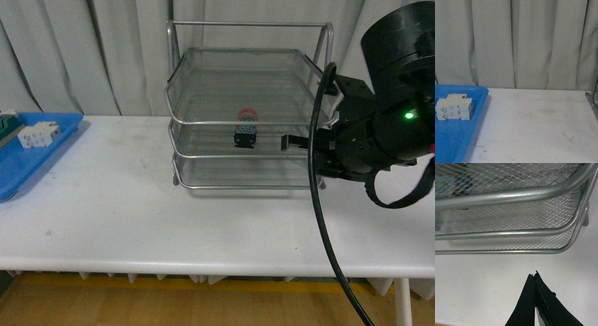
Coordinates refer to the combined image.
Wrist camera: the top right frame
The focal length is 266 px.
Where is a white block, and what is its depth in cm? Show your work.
Position in the image: (455, 108)
Opposite edges: (436, 107), (472, 107)
Size in the image = 472 − 436 = 36 px
Real size ≈ 8.3 cm
Depth = focal length × real size ÷ size in the image = 266 × 8.3 ÷ 36 = 61.3 cm
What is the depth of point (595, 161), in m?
0.51
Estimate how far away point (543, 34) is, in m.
0.69
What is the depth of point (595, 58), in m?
0.71
